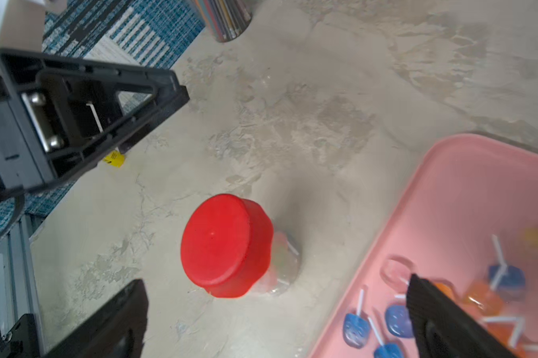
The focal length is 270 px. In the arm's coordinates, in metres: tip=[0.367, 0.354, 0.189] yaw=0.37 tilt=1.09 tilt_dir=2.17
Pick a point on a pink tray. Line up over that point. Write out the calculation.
Pink tray: pixel (483, 189)
Spot straight below the gripper: (361, 318)
Error right in the image: about 0.116 m
Error up in the image: about 0.087 m
Image right, in the arm's axes = (cos(yaw), sin(yaw)) = (cos(0.37), sin(0.37)) = (0.932, 0.362)
Image up, in the arm's axes = (-sin(yaw), cos(yaw)) = (-0.362, 0.932)
Move = error right * image right + error up * image up = 0.116 * (0.932, 0.362) + 0.087 * (-0.362, 0.932) = (0.077, 0.123) m
Goal = tip + move = (0.367, 0.354) + (0.077, 0.123) = (0.444, 0.477) m
Length of the move = sqrt(0.077^2 + 0.123^2) = 0.145 m
Lined up before moving (within 0.02 m)? 0.145 >= 0.02, so no
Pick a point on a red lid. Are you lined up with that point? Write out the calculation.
Red lid: pixel (226, 243)
Spot straight below the gripper: (361, 318)
Error right in the image: about -0.072 m
Error up in the image: about 0.041 m
Image right, in the arm's axes = (cos(yaw), sin(yaw)) = (cos(0.37), sin(0.37)) = (0.932, 0.362)
Image up, in the arm's axes = (-sin(yaw), cos(yaw)) = (-0.362, 0.932)
Move = error right * image right + error up * image up = -0.072 * (0.932, 0.362) + 0.041 * (-0.362, 0.932) = (-0.082, 0.012) m
Goal = tip + move = (0.367, 0.354) + (-0.082, 0.012) = (0.285, 0.366) m
Length of the move = sqrt((-0.082)^2 + 0.012^2) = 0.083 m
Lined up (within 0.02 m)? 0.083 >= 0.02, so no
